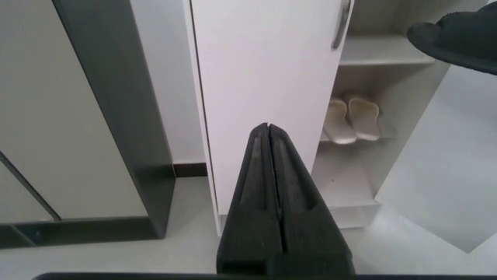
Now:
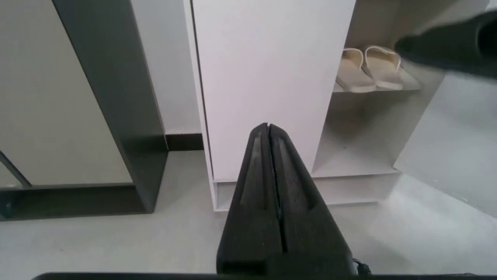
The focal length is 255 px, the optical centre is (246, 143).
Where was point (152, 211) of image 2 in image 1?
[163, 237]
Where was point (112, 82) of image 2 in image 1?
[133, 137]
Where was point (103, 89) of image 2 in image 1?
[127, 146]
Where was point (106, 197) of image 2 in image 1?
[122, 225]
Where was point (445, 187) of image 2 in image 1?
[417, 220]
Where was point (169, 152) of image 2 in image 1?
[176, 179]
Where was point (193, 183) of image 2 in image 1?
[199, 210]
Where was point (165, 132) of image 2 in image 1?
[173, 162]
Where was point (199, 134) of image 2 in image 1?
[204, 161]
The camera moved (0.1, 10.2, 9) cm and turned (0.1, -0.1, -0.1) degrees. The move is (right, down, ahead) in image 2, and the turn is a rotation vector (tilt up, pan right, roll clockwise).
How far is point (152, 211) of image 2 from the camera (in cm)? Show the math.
Same point in image 1: (163, 237)
Lens distortion: small
Without the rotation = (163, 237) rotated by (-0.1, 0.1, 0.1) degrees = (163, 237)
Parallax in y = 237 - 211 = 26 px
Pixels from centre = 237 - 143 = 94 px
Depth = (focal length * move down - pixels from centre * move ahead) / parallax = (255 * 10.2 - 94 * 9) / 26 = (2601 - 846) / 26 = 1755 / 26 = 67.5 cm
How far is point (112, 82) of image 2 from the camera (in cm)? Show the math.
Same point in image 1: (133, 137)
Lens distortion: small
Without the rotation = (133, 137) rotated by (-0.1, 0.1, 0.1) degrees = (134, 137)
Parallax in y = 137 - 82 = 55 px
Pixels from centre = 137 - 143 = -6 px
Depth = (focal length * move down - pixels from centre * move ahead) / parallax = (255 * 10.2 - (-6) * 9) / 55 = (2601 - (-54)) / 55 = 2655 / 55 = 48.3 cm
